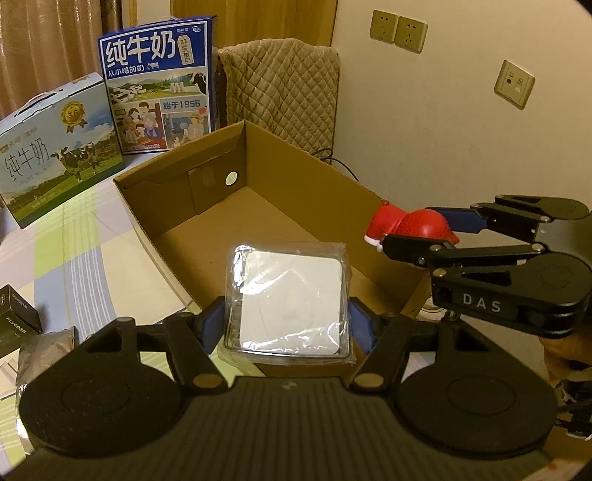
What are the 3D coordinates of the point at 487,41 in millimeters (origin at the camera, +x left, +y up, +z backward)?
(-449, 444, -383)

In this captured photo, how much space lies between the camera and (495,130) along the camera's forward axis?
495 millimetres

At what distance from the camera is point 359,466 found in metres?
0.04

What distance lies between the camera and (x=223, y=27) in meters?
0.50

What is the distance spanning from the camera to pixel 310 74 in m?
0.70

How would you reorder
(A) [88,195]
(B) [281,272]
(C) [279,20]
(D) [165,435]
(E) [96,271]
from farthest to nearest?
(C) [279,20] → (A) [88,195] → (E) [96,271] → (B) [281,272] → (D) [165,435]

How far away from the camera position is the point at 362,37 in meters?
0.64

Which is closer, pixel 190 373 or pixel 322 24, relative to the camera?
pixel 190 373

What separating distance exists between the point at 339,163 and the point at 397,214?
0.83 meters

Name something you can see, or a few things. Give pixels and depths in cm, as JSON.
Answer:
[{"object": "open cardboard box", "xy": [266, 218], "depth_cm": 43.5}, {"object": "table", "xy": [81, 258], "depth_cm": 34.8}]

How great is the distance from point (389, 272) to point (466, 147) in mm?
495

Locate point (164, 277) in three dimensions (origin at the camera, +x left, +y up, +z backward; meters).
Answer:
(0.170, -0.053, -0.349)

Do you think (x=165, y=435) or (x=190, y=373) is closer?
(x=165, y=435)

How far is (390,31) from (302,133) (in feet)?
1.38

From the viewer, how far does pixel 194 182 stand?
0.38 m

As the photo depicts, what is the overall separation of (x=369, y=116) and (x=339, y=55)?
0.745 feet

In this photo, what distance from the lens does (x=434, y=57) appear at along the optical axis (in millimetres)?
519

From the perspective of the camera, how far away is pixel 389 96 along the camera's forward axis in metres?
0.69
